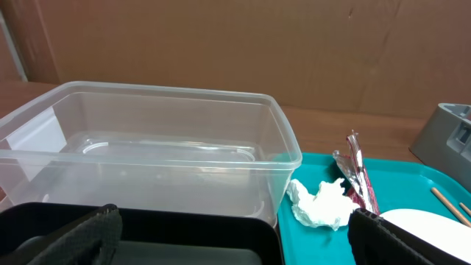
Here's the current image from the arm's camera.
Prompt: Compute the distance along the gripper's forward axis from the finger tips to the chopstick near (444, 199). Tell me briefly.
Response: Estimated 204 mm.

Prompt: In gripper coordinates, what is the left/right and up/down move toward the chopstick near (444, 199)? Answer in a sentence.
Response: Move 311 mm right and 173 mm down.

